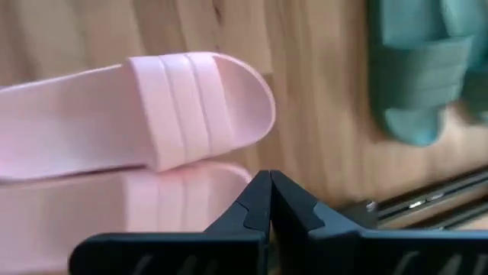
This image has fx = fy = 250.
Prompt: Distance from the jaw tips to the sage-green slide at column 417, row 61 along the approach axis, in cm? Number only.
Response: 18.9

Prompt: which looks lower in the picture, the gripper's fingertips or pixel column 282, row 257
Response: pixel column 282, row 257

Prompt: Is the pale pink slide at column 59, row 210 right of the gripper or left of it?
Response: left

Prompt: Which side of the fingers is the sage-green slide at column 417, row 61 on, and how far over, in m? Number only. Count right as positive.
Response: 0.176

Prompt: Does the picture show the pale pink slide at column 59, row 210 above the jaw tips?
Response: no

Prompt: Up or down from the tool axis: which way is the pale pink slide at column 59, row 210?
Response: down

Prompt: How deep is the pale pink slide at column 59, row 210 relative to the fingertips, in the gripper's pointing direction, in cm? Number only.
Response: 8.6

